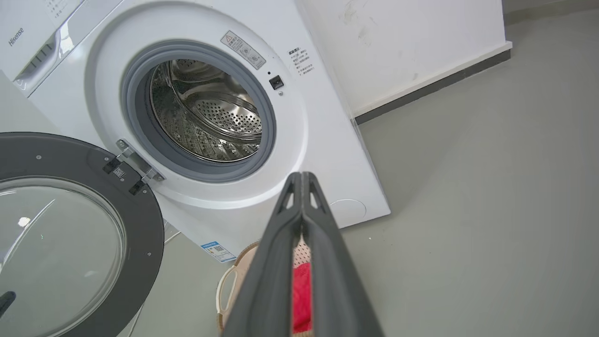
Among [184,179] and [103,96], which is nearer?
[103,96]

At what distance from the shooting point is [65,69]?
1.433 ft

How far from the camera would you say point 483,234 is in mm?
517

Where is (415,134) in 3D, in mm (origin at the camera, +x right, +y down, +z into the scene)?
(450, -125, 877)

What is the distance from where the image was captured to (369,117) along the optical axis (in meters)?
1.09

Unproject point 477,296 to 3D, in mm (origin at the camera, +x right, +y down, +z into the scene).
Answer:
(356, 256, 442)

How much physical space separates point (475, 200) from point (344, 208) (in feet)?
1.09

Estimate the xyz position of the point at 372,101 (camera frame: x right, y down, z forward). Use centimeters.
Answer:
(34.0, -29.6, 105.2)

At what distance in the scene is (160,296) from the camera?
3.059 feet

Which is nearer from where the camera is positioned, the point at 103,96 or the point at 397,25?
the point at 103,96

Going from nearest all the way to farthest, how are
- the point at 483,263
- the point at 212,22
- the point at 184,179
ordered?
the point at 212,22 < the point at 483,263 < the point at 184,179

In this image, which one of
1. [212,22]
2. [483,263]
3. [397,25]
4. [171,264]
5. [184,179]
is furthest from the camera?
[171,264]

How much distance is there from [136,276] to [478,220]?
0.81 m

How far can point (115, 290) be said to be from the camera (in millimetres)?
490

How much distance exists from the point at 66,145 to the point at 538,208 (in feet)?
3.35

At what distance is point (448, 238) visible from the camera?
54.9cm

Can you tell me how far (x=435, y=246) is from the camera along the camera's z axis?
21.77 inches

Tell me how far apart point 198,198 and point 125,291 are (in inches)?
10.42

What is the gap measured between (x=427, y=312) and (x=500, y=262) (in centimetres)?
18.3

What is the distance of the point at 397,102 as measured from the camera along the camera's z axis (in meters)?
1.04

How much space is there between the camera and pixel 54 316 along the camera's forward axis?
0.41 metres

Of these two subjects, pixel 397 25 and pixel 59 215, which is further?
pixel 397 25

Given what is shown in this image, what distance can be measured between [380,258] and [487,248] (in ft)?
0.77
